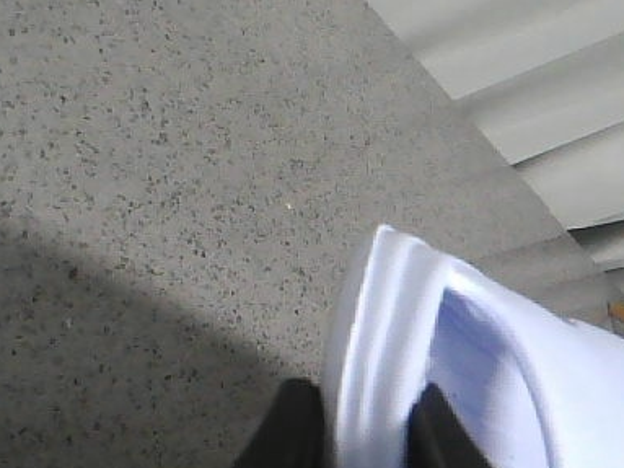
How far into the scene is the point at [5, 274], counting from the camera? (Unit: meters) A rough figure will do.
0.27 meters
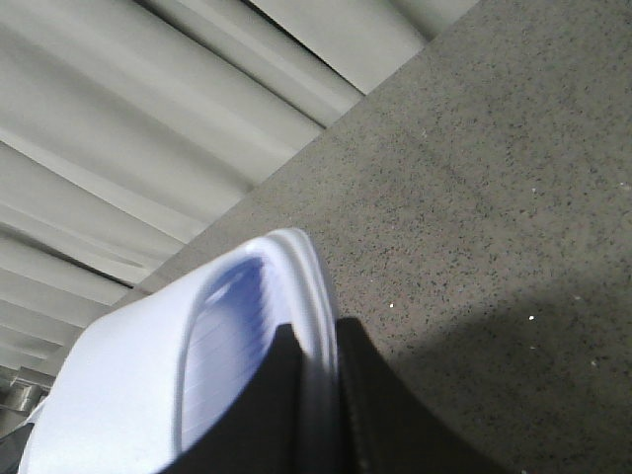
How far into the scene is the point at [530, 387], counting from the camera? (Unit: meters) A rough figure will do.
0.27 meters
